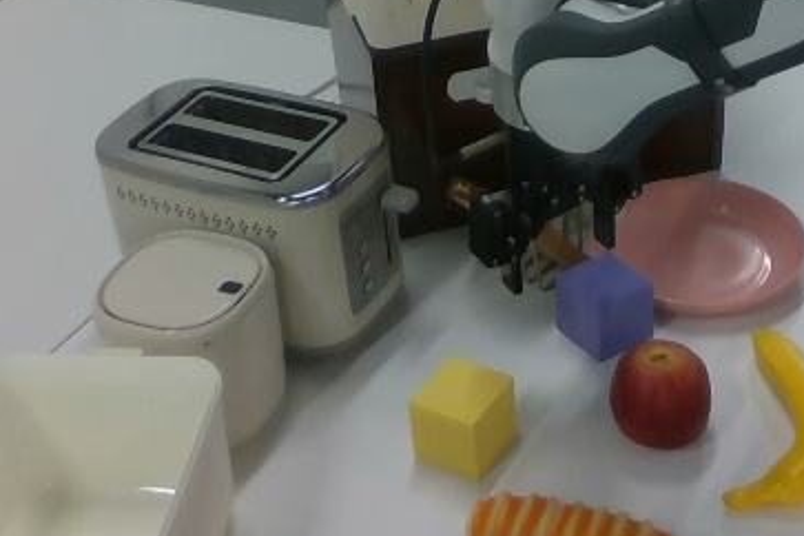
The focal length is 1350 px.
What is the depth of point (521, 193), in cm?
102.1
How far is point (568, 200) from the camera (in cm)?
105.0
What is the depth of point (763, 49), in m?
0.732
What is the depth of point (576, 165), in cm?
99.5
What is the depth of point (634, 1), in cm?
82.2
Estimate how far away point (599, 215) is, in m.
1.102
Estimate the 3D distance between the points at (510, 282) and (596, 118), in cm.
30.1
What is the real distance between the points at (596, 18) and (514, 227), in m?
0.283
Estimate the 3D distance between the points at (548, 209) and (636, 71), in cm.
27.2
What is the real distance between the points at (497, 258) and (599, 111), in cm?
26.9
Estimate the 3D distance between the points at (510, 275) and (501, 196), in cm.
7.8
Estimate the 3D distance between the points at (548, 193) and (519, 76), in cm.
22.2
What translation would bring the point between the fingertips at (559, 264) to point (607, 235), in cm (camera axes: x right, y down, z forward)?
4.0, -2.4, -0.2
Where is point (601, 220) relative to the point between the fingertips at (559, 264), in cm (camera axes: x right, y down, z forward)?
3.4, -3.6, -0.3
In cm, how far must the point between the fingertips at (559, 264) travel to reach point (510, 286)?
5.3
